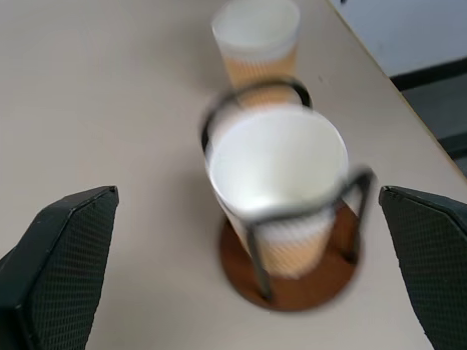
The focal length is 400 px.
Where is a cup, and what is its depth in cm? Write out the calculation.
Position in the image: (278, 157)
Edges: (271, 274), (276, 105)
Apparent size = √((276 − 271)² + (274 − 105)²) = 169 px
Actual size ≈ 10.8 cm
Distance from the camera = focal length × actual size ÷ apparent size = 400 × 10.8 ÷ 169 = 25.6 cm
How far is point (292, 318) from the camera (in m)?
0.260
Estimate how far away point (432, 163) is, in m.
0.306
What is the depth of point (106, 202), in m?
0.095
